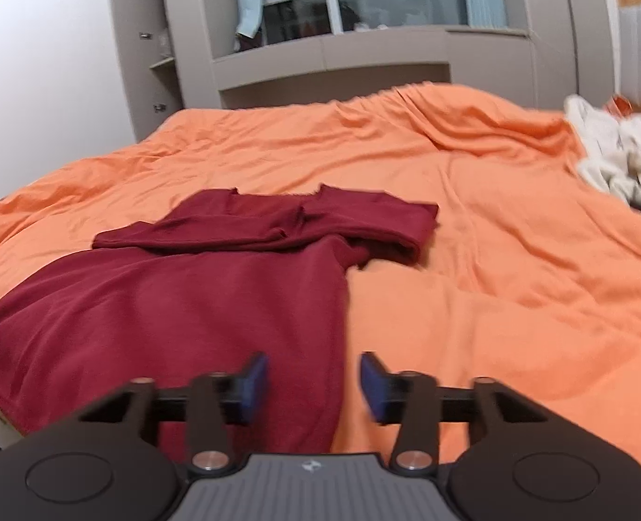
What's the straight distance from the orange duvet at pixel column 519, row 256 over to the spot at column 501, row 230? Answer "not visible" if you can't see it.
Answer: ~6.7 centimetres
